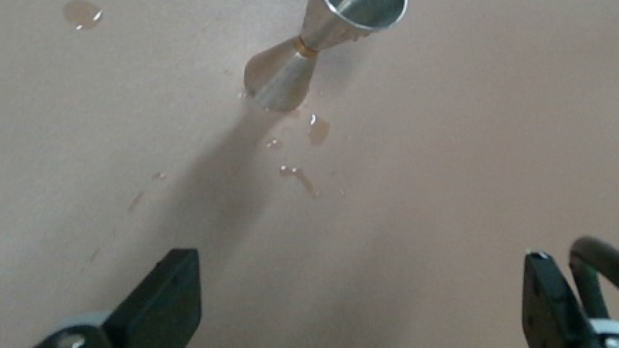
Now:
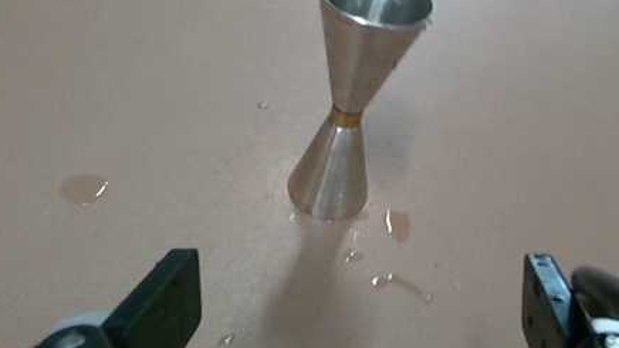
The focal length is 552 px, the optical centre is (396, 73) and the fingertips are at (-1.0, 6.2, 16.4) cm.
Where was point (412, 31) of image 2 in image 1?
[370, 31]
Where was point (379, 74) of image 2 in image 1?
[338, 40]
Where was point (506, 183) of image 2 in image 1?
[418, 125]
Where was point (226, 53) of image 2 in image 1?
out of view
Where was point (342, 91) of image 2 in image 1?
[309, 34]
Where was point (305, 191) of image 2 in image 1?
[257, 80]
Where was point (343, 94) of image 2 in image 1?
[309, 36]
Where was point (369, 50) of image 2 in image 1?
[334, 27]
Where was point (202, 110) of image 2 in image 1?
out of view
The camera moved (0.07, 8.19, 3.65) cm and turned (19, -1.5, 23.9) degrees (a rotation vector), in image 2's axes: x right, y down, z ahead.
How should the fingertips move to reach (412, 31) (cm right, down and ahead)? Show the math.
In image 1: (370, 31)
Lens distortion: small
With the camera's turn undone = (370, 31) rotated by (-19, 1.5, -23.9) degrees = (407, 224)
Disparity in y = 224 − 31 = 193 px
Pixels from centre = 224 − 73 = 151 px
Depth = (focal length × move down − pixels from centre × move ahead) ÷ disparity = (552 × 8.19 − 151 × 3.65) ÷ 193 = (4520.88 − 551.15) ÷ 193 = 3969.73 ÷ 193 = 20.6 cm
Right of the camera = (x − centre x) × depth ÷ focal length = (412 − 396) × 20.6 ÷ 552 = 0.6 cm
Down from the camera = (y − centre y) × depth ÷ focal length = (31 − 73) × 20.6 ÷ 552 = -1.6 cm
From the fingertips = (right, down, depth) − fingertips = (0.6, -1.6, 20.6) − (-1.0, 6.2, 16.4) = (1.6, -7.8, 4.2) cm
Between the fingers? no
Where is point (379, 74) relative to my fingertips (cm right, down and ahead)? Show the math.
In image 1: (338, 40)
Lens distortion: small
With the camera's turn undone = (338, 40) rotated by (-19, 1.5, -23.9) degrees = (380, 246)
Disparity in y = 246 − 74 = 172 px
Pixels from centre = 246 − 73 = 173 px
Depth = (focal length × move down − pixels from centre × move ahead) ÷ disparity = (552 × 8.19 − 173 × 3.65) ÷ 172 = (4520.88 − 631.45) ÷ 172 = 3889.43 ÷ 172 = 22.6 cm
Right of the camera = (x − centre x) × depth ÷ focal length = (379 − 396) × 22.6 ÷ 552 = -0.7 cm
Down from the camera = (y − centre y) × depth ÷ focal length = (74 − 73) × 22.6 ÷ 552 = 0.0 cm
From the fingertips = (right, down, depth) − fingertips = (-0.7, 0.0, 22.6) − (-1.0, 6.2, 16.4) = (0.3, -6.2, 6.2) cm
Between the fingers? no
